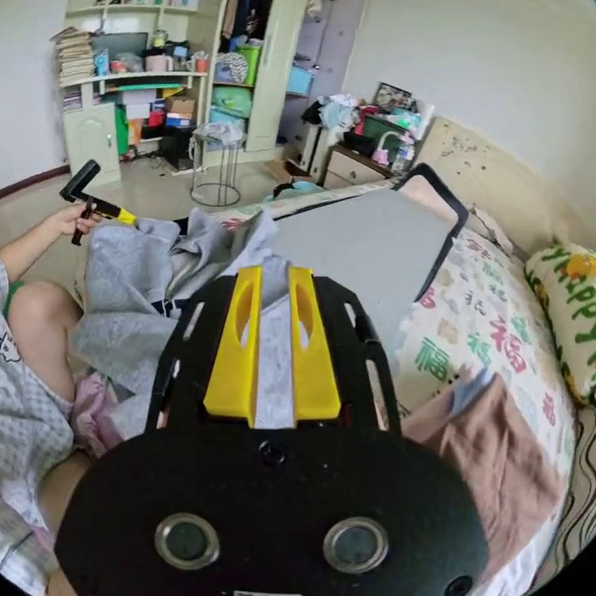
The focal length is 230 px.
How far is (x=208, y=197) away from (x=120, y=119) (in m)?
1.099

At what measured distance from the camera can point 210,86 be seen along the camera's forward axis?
4.459 feet

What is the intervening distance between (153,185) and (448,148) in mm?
2517

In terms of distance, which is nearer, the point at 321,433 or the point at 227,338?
the point at 321,433

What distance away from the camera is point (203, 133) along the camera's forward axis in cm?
116.2

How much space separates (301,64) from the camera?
5.943 feet

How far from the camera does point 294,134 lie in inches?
97.78

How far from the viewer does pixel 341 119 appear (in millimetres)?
1596

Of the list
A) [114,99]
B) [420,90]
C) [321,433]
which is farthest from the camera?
[420,90]

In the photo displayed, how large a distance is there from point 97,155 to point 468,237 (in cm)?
271.8

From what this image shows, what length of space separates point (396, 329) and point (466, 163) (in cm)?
188.0

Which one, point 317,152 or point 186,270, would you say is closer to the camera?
point 186,270

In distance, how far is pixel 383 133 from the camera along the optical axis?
1527 millimetres

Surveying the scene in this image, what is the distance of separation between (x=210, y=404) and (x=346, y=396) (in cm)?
3.9

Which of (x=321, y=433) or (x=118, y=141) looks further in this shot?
(x=118, y=141)

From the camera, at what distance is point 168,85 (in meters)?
1.171

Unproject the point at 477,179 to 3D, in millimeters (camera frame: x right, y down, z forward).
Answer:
(1494, -903, 1430)

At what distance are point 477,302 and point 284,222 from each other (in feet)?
2.449

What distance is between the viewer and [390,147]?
1569 millimetres

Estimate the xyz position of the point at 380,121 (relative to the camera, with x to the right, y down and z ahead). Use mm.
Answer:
(710, -1399, 1499)

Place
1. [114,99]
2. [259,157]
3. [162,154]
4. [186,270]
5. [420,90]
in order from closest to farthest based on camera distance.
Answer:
[186,270] → [114,99] → [420,90] → [162,154] → [259,157]

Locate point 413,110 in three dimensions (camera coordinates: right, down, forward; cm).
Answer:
(105.0, -157.2, 148.4)

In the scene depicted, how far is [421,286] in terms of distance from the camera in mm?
665
